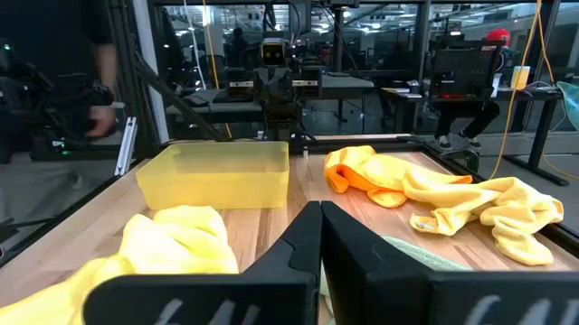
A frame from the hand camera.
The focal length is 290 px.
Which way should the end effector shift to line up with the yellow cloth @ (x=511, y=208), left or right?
right
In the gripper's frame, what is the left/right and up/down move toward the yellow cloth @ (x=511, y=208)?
28.9 cm to the right, then 14.4 cm down
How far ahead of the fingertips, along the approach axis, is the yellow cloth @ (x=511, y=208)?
26.0 cm
